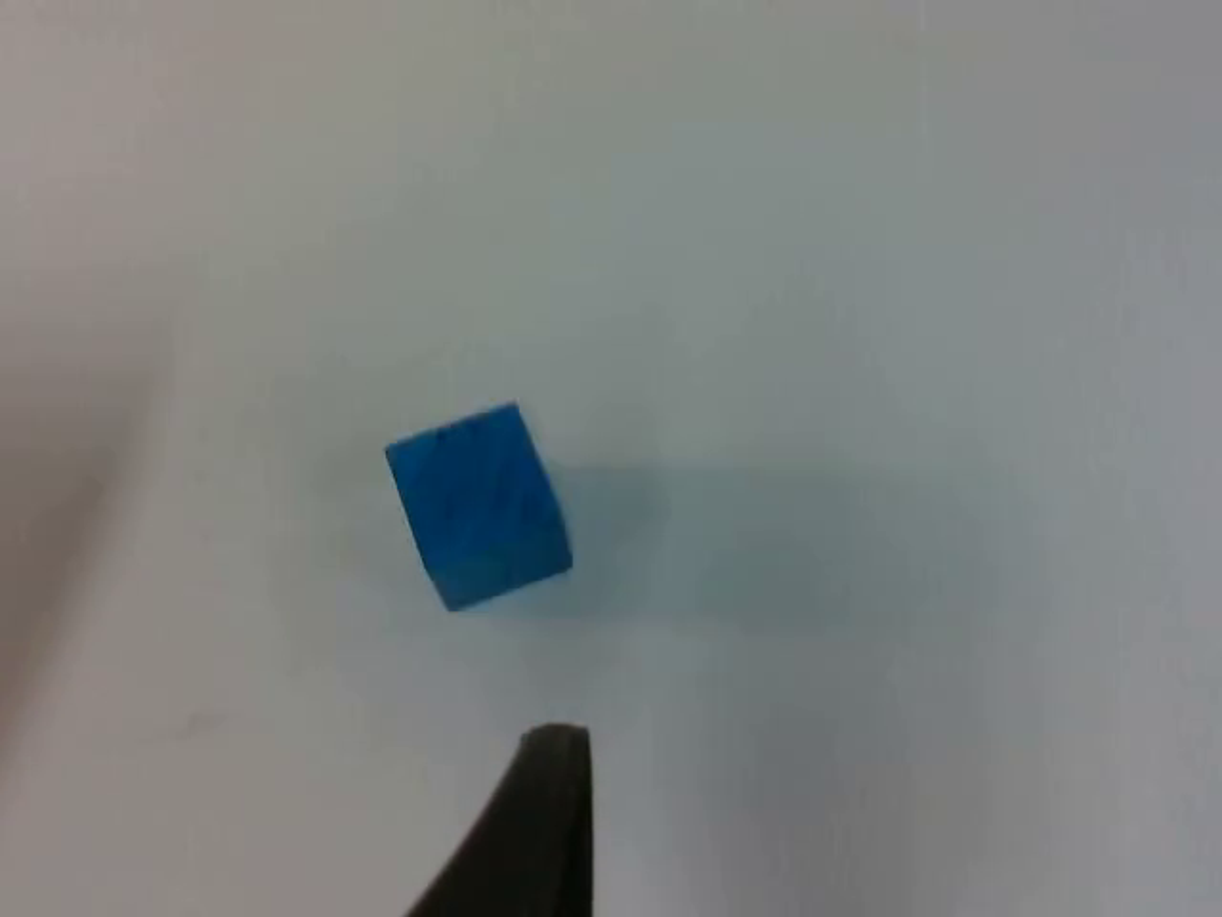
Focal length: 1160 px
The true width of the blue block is 4.7cm.
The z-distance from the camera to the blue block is 38.4cm.
